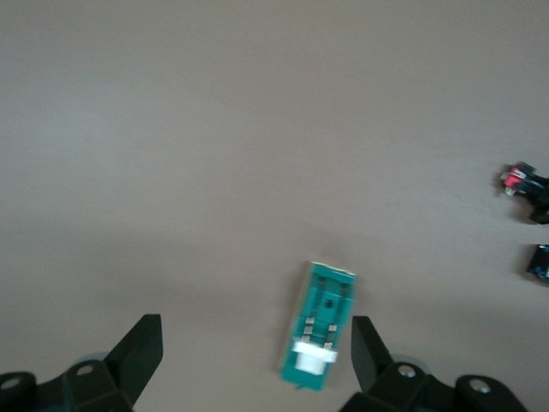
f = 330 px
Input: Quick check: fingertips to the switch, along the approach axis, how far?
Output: around 14.1 cm
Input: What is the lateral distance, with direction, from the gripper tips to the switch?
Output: 4.9 cm to the right
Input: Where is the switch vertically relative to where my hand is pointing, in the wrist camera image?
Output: 6.9 cm down
